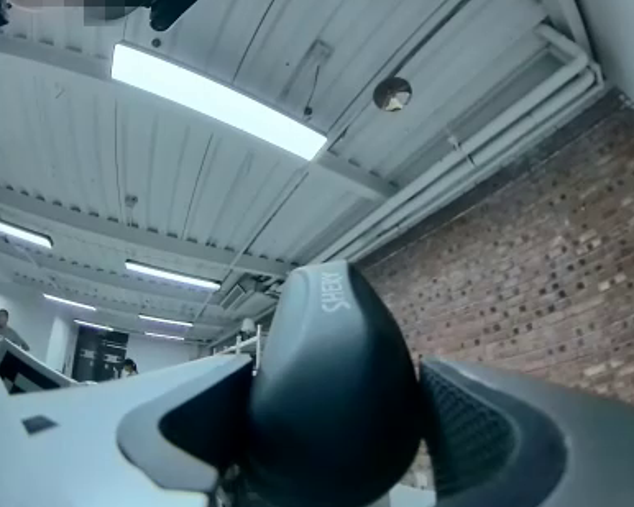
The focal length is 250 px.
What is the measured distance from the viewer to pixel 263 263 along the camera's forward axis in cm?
318.8

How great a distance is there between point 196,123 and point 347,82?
41.47 inches

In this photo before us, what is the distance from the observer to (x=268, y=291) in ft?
11.46

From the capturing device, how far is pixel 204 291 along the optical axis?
13.342ft

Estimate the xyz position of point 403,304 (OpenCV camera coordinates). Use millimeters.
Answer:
(729, 443, 2022)

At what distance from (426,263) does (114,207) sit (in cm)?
307.6

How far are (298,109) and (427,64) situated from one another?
2.854ft

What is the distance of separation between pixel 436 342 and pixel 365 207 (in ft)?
4.61

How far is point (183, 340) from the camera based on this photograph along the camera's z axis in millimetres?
5083

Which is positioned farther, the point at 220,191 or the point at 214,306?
the point at 214,306

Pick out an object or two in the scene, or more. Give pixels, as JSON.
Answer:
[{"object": "case", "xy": [327, 384]}]

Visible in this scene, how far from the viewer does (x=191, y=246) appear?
2.79 m

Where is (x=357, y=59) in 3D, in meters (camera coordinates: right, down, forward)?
(0.214, -1.114, 1.169)

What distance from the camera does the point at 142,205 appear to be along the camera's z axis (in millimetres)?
2219

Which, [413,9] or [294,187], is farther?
[294,187]

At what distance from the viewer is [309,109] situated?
4.739 feet

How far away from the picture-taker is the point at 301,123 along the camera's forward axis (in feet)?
3.96

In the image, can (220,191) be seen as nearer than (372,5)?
No
